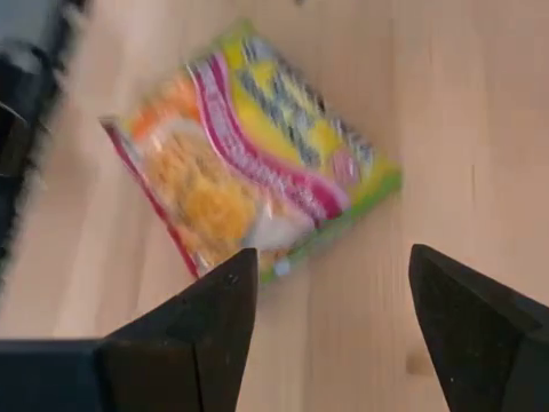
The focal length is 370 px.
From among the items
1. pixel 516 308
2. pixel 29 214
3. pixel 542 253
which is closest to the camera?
pixel 516 308

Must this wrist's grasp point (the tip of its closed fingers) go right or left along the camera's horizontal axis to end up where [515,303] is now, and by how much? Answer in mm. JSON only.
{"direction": "right", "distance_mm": 28}

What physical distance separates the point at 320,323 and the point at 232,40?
162 millimetres

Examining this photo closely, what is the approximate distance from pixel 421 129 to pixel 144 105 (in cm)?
15.6

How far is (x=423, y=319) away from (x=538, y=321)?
0.035 metres

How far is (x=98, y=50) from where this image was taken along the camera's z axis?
293 millimetres

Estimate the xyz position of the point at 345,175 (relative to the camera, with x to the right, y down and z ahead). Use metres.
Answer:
(0.033, -0.014, 0.169)

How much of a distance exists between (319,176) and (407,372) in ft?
0.322

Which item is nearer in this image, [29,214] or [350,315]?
[350,315]

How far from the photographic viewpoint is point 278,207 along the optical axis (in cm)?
17.2

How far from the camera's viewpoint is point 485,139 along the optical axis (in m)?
0.192

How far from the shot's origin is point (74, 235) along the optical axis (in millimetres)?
240

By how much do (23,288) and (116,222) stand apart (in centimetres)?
7.0

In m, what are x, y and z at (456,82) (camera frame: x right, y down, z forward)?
(0.106, -0.071, 0.208)

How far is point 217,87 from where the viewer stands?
202mm

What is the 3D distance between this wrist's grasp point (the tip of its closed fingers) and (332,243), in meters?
0.087

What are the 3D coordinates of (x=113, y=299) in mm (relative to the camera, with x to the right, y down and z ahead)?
(-92, 53, 217)

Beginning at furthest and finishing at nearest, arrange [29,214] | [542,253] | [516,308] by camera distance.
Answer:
[29,214] > [542,253] > [516,308]

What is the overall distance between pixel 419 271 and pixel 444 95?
15.0cm

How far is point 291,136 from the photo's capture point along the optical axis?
18.2 centimetres

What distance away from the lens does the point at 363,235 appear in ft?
0.630

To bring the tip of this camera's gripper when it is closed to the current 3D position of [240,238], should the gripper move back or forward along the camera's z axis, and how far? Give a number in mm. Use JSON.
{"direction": "forward", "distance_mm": 63}

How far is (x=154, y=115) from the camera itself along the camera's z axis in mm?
208

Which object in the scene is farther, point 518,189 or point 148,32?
point 148,32

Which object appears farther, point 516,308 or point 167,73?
point 167,73

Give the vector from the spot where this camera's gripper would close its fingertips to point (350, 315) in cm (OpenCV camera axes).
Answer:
(2.1, 3.5, 7.2)

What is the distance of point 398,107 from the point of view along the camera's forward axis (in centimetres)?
21.2
